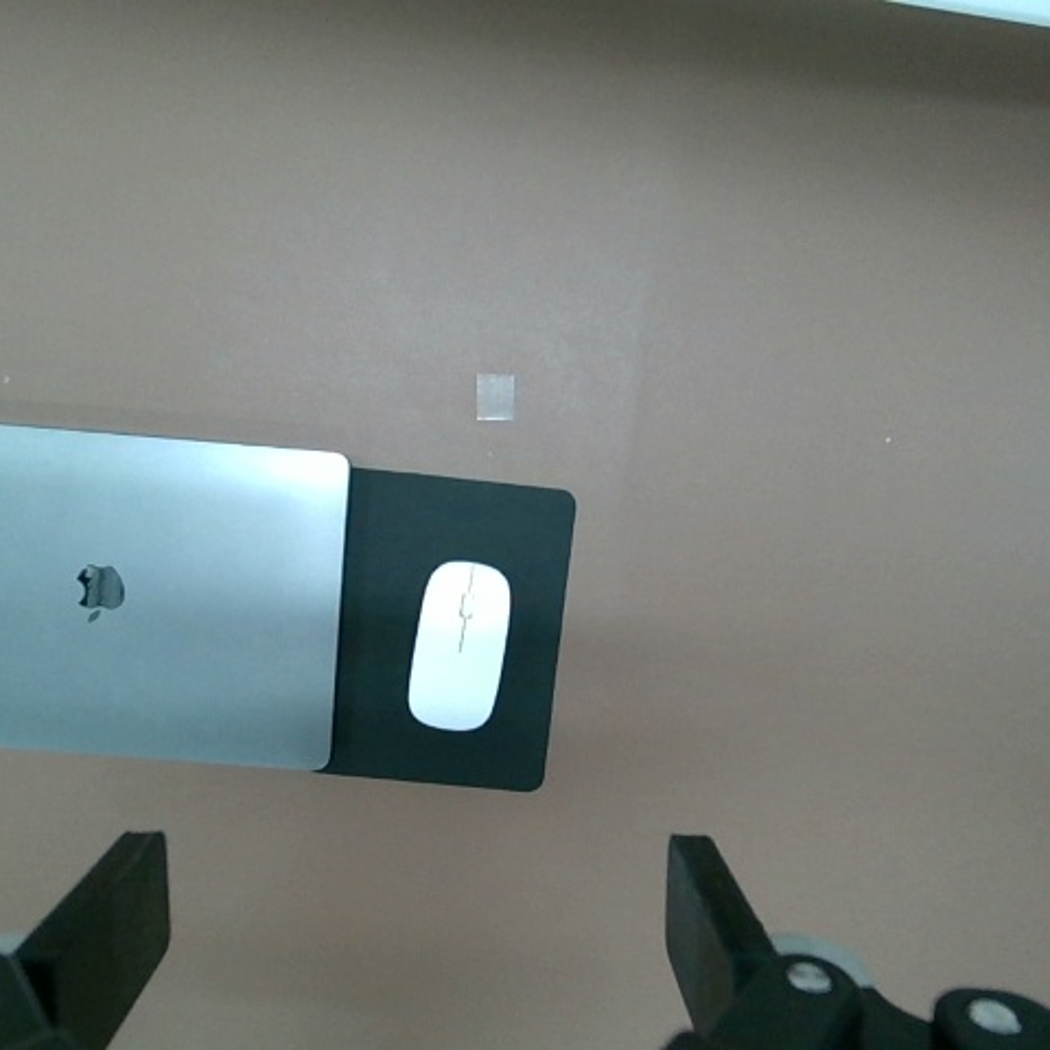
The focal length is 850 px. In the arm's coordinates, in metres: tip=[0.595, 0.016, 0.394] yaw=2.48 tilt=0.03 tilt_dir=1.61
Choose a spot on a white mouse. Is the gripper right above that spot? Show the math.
White mouse: pixel (460, 646)
Where the gripper would land: (444, 560)
Offset right in the image ≈ 0.009 m
Offset up in the image ≈ -0.057 m
Image right, in the arm's axes = (cos(yaw), sin(yaw)) = (cos(2.48), sin(2.48)) = (-0.789, 0.614)
Image up, in the arm's axes = (-sin(yaw), cos(yaw)) = (-0.614, -0.789)
Move = offset right · image right + offset up · image up = 0.009 · (-0.789, 0.614) + (-0.057) · (-0.614, -0.789) = (0.028, 0.050) m
Target = tip + move = (0.595, 0.016) + (0.028, 0.050) = (0.623, 0.066) m
Distance to move = √(0.028² + 0.050²) = 0.057 m
Lined up (within 0.02 m)? 0.057 ≥ 0.02, so no
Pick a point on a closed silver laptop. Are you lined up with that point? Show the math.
Closed silver laptop: pixel (106, 591)
Where the gripper would land: (444, 560)
Offset right in the image ≈ -0.219 m
Offset up in the image ≈ -0.013 m
Image right, in the arm's axes = (cos(yaw), sin(yaw)) = (cos(2.48), sin(2.48)) = (-0.789, 0.614)
Image up, in the arm's axes = (-sin(yaw), cos(yaw)) = (-0.614, -0.789)
Move = offset right · image right + offset up · image up = -0.219 · (-0.789, 0.614) + (-0.013) · (-0.614, -0.789) = (0.181, -0.124) m
Target = tip + move = (0.595, 0.016) + (0.181, -0.124) = (0.776, -0.108) m
Distance to move = √(0.181² + (-0.124)²) = 0.219 m
Lined up (within 0.02 m)? 0.219 ≥ 0.02, so no
